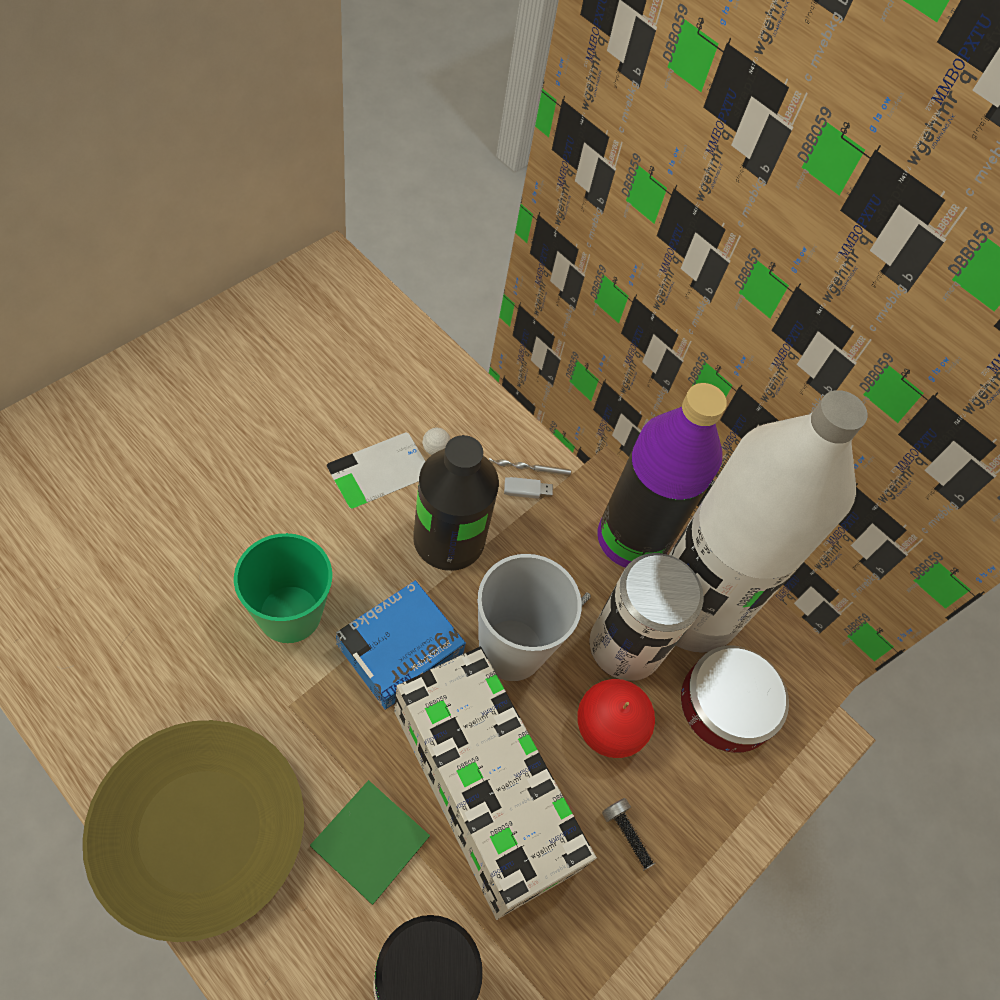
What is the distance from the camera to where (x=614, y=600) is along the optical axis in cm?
74.3

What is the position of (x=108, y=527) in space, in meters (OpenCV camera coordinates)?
(-0.342, 0.024, 0.828)

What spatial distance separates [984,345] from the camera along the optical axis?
0.905 meters

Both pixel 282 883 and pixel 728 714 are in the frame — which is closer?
pixel 282 883

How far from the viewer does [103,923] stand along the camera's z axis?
1.278 metres

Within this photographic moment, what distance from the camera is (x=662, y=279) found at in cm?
118.6

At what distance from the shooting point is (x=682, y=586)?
2.398 feet

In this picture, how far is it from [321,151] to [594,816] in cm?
66.8

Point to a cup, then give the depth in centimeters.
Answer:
(284, 585), 81.5 centimeters

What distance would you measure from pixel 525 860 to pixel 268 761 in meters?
0.212

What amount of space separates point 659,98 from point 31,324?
2.225ft

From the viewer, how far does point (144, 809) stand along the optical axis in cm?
71.4

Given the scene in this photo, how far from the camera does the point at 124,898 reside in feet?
2.204

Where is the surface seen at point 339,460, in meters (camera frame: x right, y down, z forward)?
(-0.151, -0.037, 0.890)

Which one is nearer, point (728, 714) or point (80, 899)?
point (728, 714)

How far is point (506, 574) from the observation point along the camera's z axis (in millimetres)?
759

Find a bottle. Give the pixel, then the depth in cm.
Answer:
(769, 514), 63.8 cm

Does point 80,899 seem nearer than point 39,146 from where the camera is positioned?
No

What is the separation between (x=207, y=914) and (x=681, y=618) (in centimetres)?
40.5
